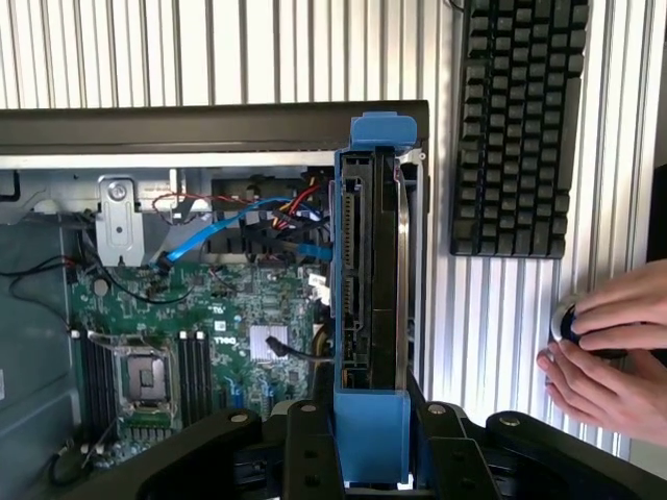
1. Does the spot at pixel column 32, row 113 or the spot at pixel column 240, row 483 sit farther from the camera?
spot at pixel column 32, row 113
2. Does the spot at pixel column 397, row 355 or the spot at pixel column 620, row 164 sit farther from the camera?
spot at pixel column 620, row 164
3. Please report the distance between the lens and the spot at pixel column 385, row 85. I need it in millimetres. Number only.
465
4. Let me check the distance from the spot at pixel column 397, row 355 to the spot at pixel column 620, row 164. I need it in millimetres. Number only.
477
